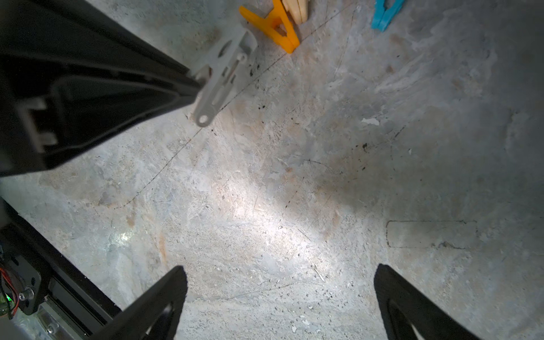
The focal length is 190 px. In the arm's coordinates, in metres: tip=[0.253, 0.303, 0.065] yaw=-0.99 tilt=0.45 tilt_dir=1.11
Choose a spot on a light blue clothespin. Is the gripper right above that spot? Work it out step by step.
Light blue clothespin: at (384, 16)
Where the gripper would land: (293, 229)
Offset right in the image ≈ 0.057 m
Offset up in the image ≈ 0.137 m
Image right, in the arm's axes = (cos(yaw), sin(yaw)) = (cos(-0.99), sin(-0.99)) = (0.549, -0.836)
Image up, in the arm's axes = (-sin(yaw), cos(yaw)) = (0.836, 0.549)
Move = offset right * image right + offset up * image up = 0.057 * (0.549, -0.836) + 0.137 * (0.836, 0.549) = (0.146, 0.028) m
New position = tip + move = (0.253, 0.303) + (0.146, 0.028) = (0.399, 0.331) m
Length of the move = sqrt(0.146^2 + 0.028^2) = 0.149 m
Lined up (within 0.02 m)? 0.149 >= 0.02, so no
